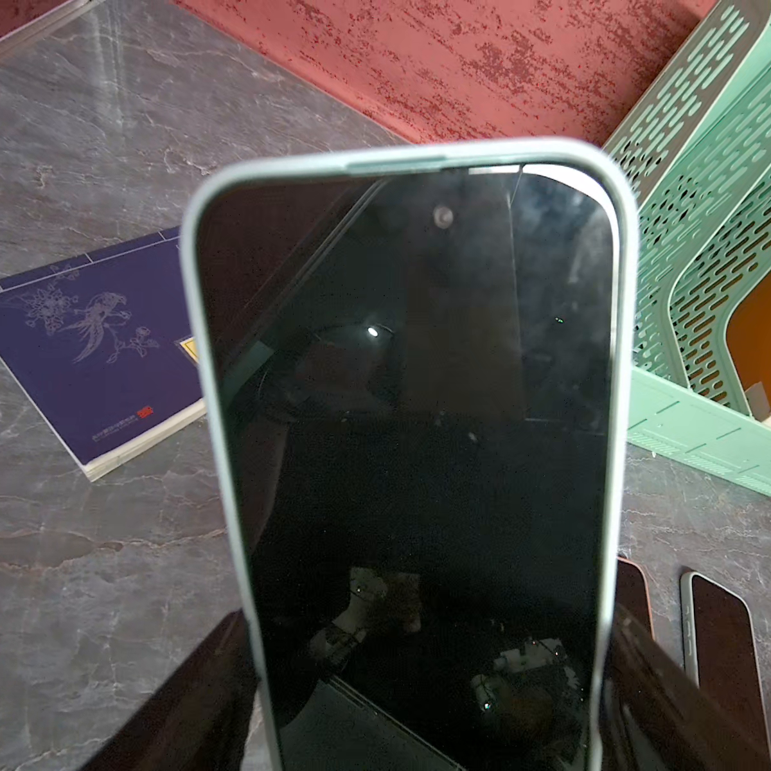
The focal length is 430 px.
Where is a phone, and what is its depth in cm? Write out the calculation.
Location: (409, 287)
Endpoints: (214, 454), (623, 454)
Apparent span = 623 - 214 = 409 px
Physical span ≈ 7.7 cm
Distance = focal length · physical span / apparent span = 430 · 7.7 / 409 = 8.1 cm
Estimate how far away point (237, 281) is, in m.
0.077
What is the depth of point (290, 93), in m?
0.475
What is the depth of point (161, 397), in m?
0.259
